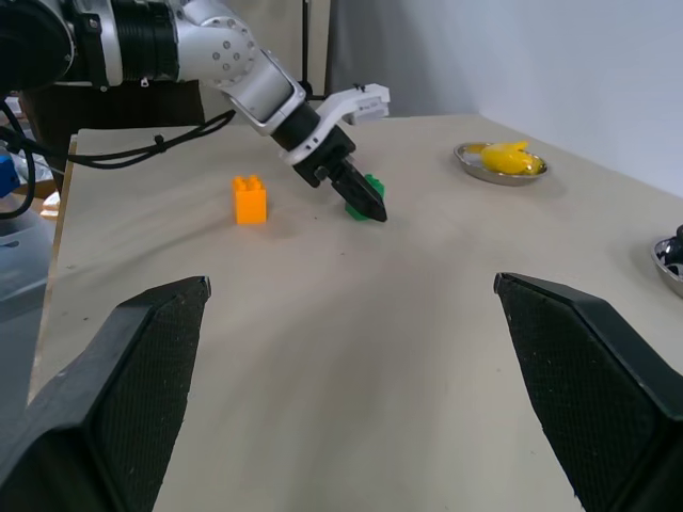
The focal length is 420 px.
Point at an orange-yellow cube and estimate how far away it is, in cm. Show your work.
Location: (248, 191)
Edges: (249, 178), (251, 223)
Apparent size = √((251 − 249)² + (223 − 178)²) = 45 px
True size ≈ 4.6 cm
Depth = focal length × true size / apparent size = 420 × 4.6 / 45 = 42.9 cm
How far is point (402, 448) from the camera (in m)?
0.232
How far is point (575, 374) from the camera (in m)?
0.072
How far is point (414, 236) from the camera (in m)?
0.438
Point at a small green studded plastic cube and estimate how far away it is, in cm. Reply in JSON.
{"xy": [376, 184], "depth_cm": 45.1}
